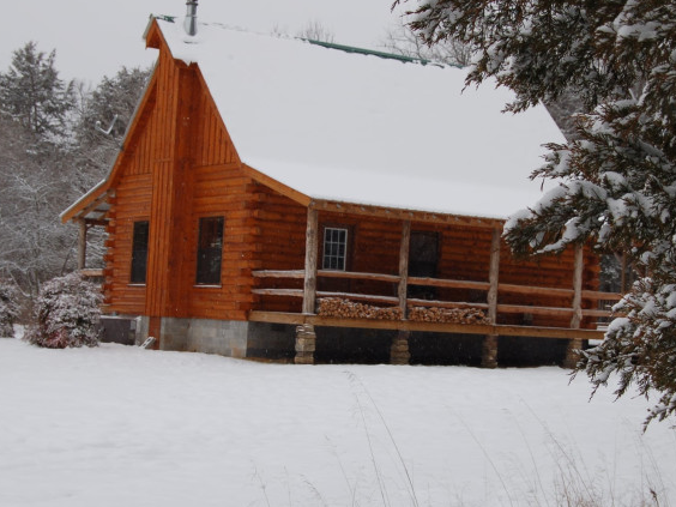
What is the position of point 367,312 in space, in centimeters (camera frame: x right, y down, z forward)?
(56, 113, 1805)

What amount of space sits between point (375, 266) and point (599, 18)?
14829mm

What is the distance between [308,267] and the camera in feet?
57.6

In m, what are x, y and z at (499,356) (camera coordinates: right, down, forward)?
(3.61, 2.31, 20.93)

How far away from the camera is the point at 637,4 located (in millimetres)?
4504

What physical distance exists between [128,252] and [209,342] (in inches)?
149

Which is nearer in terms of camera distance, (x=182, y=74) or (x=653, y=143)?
(x=653, y=143)

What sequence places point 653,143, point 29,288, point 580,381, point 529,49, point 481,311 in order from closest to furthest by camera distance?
point 653,143
point 529,49
point 580,381
point 481,311
point 29,288

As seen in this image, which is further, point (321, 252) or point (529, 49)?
point (321, 252)

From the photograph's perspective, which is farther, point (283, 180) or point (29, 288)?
point (29, 288)

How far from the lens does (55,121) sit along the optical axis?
53225mm

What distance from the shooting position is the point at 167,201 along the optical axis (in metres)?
20.7

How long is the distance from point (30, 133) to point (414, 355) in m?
35.2

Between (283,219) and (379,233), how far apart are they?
2250 mm

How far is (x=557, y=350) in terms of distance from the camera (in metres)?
21.7

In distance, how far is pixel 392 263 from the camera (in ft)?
67.5

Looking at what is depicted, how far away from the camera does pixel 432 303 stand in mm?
18776

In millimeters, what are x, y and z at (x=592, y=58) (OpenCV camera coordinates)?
(1722, -1321, 6315)

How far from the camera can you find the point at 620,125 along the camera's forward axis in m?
5.19

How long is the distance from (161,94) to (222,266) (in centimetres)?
467

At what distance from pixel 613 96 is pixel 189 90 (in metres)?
15.2

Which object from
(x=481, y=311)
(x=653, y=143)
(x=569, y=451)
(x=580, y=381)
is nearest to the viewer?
(x=653, y=143)

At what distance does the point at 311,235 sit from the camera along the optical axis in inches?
689
